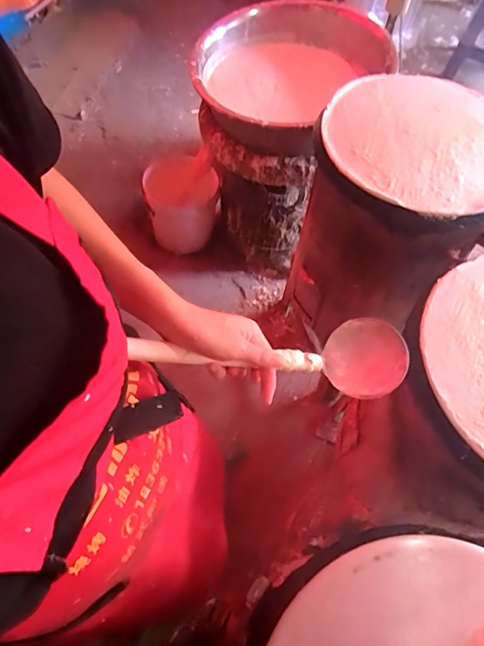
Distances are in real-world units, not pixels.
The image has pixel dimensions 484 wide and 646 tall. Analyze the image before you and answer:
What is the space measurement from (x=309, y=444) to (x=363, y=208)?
81.8 cm

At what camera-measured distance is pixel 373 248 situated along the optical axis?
83.4cm

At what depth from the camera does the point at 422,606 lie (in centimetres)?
44.3

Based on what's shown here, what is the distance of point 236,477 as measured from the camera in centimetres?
137.4

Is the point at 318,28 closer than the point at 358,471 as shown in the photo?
No

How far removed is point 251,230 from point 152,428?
113.3cm

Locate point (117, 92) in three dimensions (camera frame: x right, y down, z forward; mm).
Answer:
(-602, -1115, 2150)

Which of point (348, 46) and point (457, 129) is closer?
point (457, 129)

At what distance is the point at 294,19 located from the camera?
130.0cm

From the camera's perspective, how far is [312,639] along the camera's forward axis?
1.446 ft

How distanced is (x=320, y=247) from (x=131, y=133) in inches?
55.40

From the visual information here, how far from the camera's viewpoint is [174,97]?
2102 millimetres

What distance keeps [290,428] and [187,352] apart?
3.427ft

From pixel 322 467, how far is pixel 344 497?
107 mm

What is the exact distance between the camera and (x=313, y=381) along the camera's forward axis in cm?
143.7

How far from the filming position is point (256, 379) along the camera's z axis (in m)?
0.486

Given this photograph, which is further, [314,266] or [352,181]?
[314,266]

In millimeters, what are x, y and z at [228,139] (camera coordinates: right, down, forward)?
(-36, -487, 1181)

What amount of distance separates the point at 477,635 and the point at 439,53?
2.639 metres

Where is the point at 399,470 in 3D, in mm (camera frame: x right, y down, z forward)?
(277, 258, 783)

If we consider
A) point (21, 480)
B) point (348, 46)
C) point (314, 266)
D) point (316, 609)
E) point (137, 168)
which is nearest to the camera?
point (21, 480)

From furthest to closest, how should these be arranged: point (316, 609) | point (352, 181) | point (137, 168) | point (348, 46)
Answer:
point (137, 168) → point (348, 46) → point (352, 181) → point (316, 609)

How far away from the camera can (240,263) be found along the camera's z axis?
1648 mm
